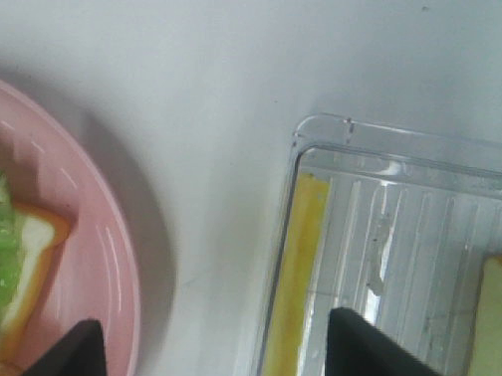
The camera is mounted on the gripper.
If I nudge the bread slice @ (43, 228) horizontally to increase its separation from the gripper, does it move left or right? left
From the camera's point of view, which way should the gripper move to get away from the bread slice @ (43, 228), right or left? right
